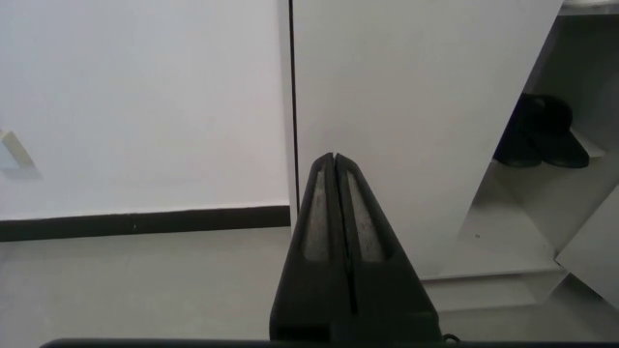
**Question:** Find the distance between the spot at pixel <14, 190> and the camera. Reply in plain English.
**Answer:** Estimated at 65.1 centimeters.

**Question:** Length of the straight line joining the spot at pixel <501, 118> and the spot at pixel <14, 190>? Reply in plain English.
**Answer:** About 88.6 centimeters.

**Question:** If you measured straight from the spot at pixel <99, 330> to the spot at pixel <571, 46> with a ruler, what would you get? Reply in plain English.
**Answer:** Straight line: 97.3 centimeters.

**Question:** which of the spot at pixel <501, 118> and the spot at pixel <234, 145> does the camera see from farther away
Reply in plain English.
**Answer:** The spot at pixel <234, 145> is the more distant one.

